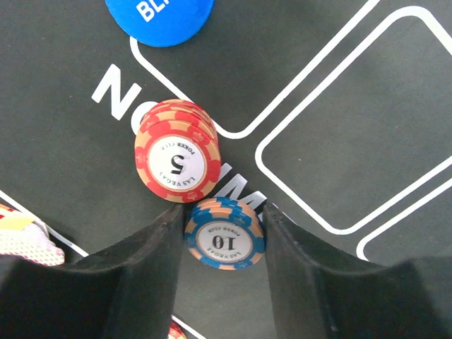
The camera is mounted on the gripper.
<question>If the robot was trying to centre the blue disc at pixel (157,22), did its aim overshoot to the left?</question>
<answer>No</answer>
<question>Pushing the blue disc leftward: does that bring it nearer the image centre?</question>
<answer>No</answer>
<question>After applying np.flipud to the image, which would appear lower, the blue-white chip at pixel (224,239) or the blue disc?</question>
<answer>The blue disc</answer>
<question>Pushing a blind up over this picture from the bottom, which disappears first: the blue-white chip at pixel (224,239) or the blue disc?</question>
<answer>The blue-white chip</answer>
